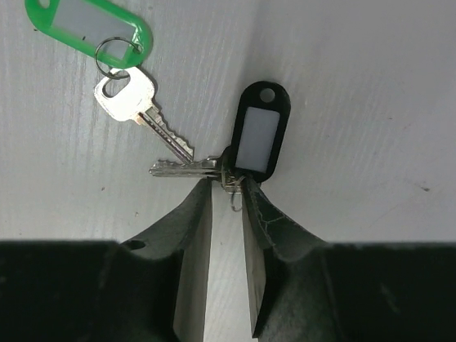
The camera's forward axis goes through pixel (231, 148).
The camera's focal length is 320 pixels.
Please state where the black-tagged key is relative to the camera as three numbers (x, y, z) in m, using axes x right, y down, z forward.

(0.015, -0.018, 0.138)

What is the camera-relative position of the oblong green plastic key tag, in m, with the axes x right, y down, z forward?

(-0.063, -0.053, 0.123)

